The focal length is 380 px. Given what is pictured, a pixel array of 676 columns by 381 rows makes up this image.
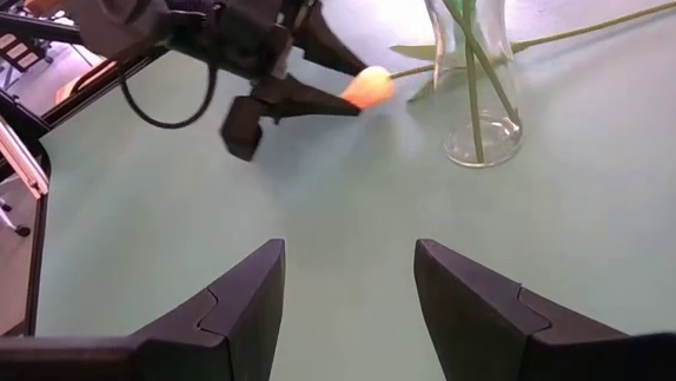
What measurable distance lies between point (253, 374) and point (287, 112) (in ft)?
0.947

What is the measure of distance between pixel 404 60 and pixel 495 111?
13.4 cm

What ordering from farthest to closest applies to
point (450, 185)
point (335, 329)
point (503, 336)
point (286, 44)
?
point (286, 44) → point (450, 185) → point (335, 329) → point (503, 336)

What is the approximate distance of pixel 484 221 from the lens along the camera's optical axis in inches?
9.90

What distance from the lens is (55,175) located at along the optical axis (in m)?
0.500

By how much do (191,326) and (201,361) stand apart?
0.047ft

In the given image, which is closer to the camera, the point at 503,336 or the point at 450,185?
the point at 503,336

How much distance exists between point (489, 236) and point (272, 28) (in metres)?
0.209

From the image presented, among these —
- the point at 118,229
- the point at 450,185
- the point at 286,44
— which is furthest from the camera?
the point at 118,229

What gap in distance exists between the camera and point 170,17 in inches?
10.43

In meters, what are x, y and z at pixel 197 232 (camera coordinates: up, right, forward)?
(-0.038, -0.127, 0.340)

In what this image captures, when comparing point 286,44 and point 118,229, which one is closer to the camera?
point 286,44

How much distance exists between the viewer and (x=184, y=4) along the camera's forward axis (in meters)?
0.286

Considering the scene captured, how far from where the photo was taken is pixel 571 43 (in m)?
0.309

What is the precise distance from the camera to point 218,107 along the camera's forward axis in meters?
0.443

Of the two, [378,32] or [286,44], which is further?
[378,32]

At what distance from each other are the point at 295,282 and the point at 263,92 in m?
0.149

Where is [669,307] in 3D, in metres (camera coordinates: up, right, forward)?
(-0.058, 0.164, 0.192)

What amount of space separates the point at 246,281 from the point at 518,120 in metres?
0.266

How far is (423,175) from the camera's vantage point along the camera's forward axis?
0.947 feet

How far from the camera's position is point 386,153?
1.028 ft

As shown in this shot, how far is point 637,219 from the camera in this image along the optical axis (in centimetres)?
21.9

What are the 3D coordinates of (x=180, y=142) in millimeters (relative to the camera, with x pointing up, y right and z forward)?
(55, -181, 432)
